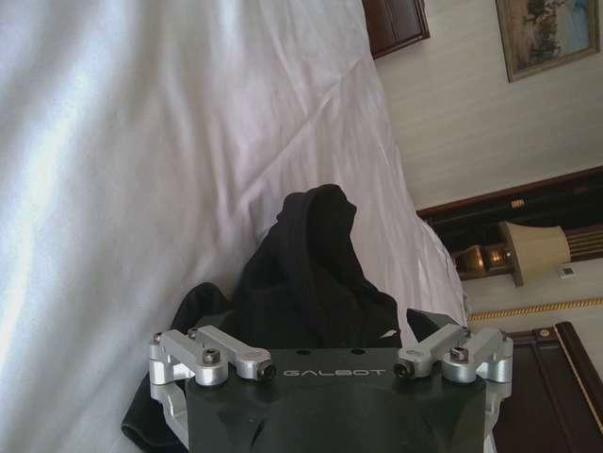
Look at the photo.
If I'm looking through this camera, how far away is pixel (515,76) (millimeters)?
Looks like 2967 millimeters.

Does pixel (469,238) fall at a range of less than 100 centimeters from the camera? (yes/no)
no

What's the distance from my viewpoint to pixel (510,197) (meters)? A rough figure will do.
3.37 meters, roughly.

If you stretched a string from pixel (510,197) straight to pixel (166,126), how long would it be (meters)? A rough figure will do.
roughly 3.73 meters

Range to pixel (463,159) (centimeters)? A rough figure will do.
341 centimeters, roughly.

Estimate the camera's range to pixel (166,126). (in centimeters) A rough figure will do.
Close to 22 centimeters.

